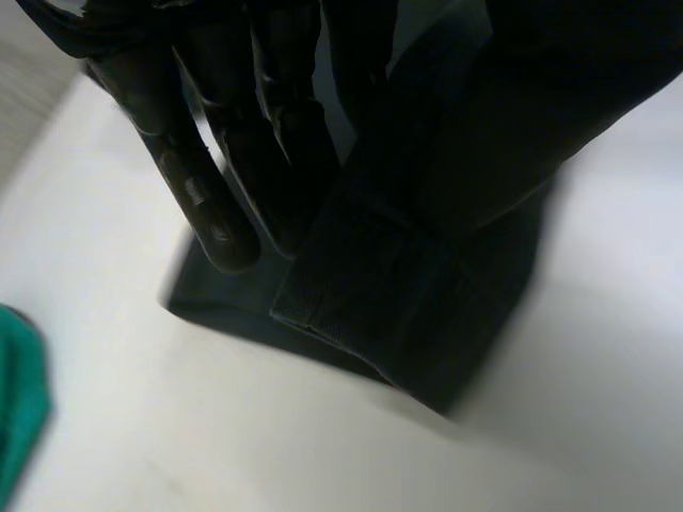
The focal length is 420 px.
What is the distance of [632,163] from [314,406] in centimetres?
17.4

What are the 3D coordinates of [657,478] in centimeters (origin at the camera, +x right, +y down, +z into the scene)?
(10.0, 7.0, 13.2)

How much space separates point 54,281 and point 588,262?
0.409m

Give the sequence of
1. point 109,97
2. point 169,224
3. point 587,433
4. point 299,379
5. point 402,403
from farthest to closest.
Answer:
point 109,97
point 169,224
point 299,379
point 402,403
point 587,433

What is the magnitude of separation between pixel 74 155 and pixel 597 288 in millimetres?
543

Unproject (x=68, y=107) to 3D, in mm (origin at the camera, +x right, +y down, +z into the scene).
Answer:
(-397, -222, 602)

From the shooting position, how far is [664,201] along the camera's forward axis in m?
0.161

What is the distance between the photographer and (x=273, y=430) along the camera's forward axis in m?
0.202

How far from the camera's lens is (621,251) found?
16.1 centimetres

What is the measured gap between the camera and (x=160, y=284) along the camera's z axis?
288 millimetres

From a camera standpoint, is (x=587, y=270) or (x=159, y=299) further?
(x=159, y=299)

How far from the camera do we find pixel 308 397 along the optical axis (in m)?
0.201

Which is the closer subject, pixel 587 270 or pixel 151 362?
pixel 587 270

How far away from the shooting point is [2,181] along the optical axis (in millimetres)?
602

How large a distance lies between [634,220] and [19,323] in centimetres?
41.1

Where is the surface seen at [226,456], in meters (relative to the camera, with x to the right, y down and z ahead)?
(-0.058, 0.098, 0.208)

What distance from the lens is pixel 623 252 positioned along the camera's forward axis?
161 mm

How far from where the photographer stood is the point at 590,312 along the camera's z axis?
0.521 ft

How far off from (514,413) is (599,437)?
2.8 centimetres

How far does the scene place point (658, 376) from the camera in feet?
0.465

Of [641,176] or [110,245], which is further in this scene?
[110,245]

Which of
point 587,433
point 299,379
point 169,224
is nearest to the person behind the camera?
point 587,433

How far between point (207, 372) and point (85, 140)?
15.40 inches
